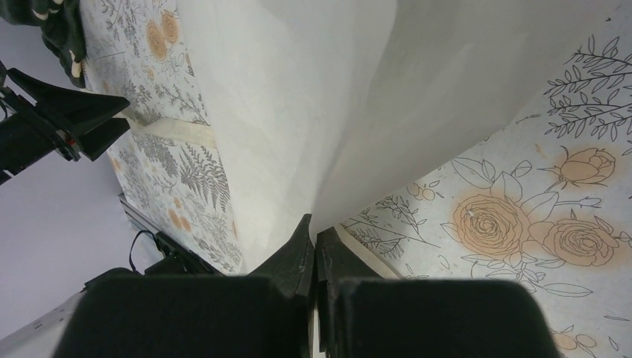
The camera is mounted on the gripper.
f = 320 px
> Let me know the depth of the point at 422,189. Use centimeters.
Looks like 20.2 cm.
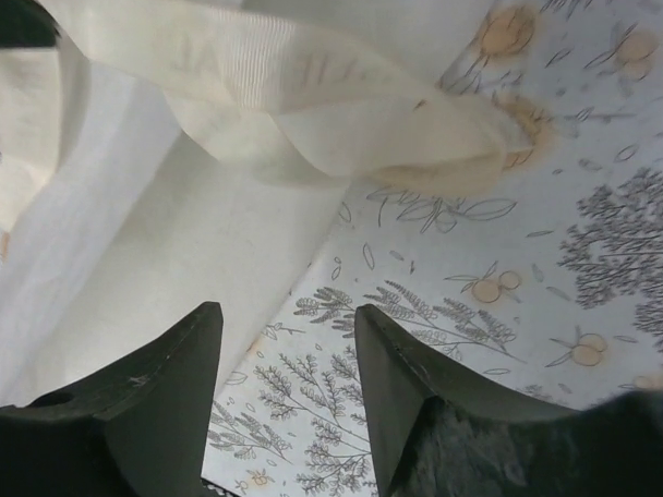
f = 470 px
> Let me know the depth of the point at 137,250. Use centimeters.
Looks like 27.2 cm.
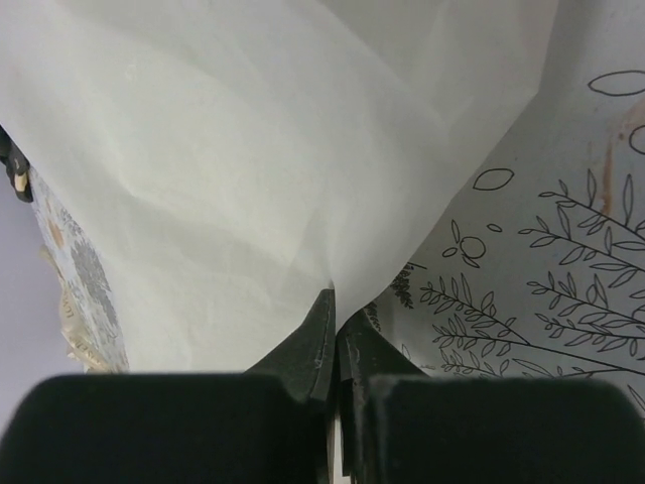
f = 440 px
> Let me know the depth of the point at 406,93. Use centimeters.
Looks like 10.5 cm.
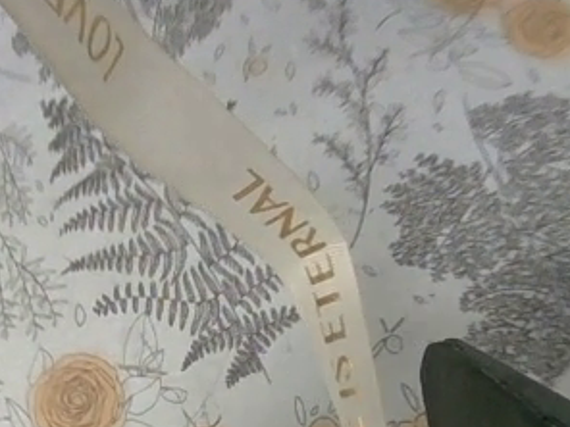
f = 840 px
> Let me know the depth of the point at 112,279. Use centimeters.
Looks like 33.8 cm.
